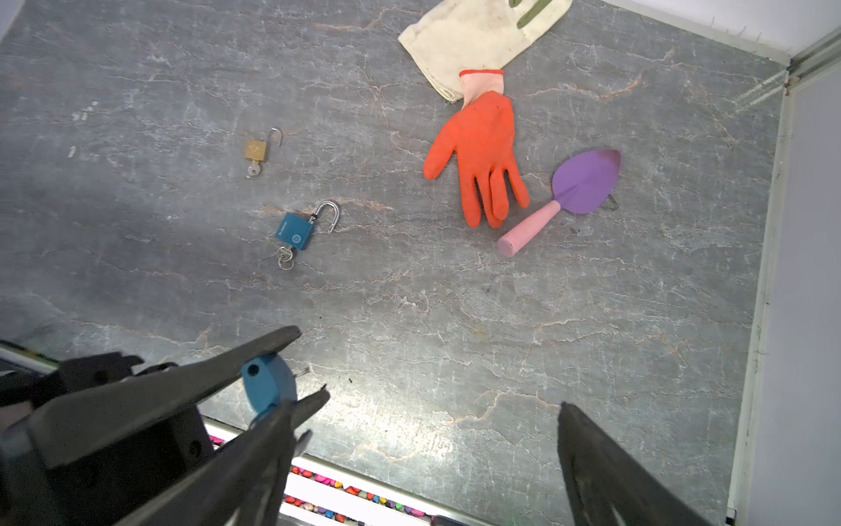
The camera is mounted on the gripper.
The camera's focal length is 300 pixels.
Query: What's the along-axis gap between the gripper tips and the brass padlock at (255, 150)?
Options: 35 cm | 93 cm | 57 cm
Result: 35 cm
Query: How far forward along the tool axis does the key at (285, 257) sit relative to the gripper's fingertips?
Options: 28 cm | 44 cm | 109 cm | 69 cm
Result: 28 cm
Query: what's the side-to-side gap from the fingers to the purple trowel at (583, 182)
Options: 22 cm to the right | 22 cm to the left
Result: 22 cm to the right
Query: how far till the fingertips are even with the purple trowel at (583, 182)
Options: 34 cm | 22 cm
Result: 34 cm
Query: The brass padlock at (255, 150) is the target. How far do I shift sideways and vertically to align?
Options: 22 cm to the right, 2 cm up | 22 cm to the left, 2 cm up | 22 cm to the left, 2 cm down | 22 cm to the right, 2 cm down
Result: 22 cm to the left, 2 cm up
Query: Need the left-right offset of the key at (285, 257) wrt the fingertips.
Options: 18 cm to the right | 18 cm to the left
Result: 18 cm to the left
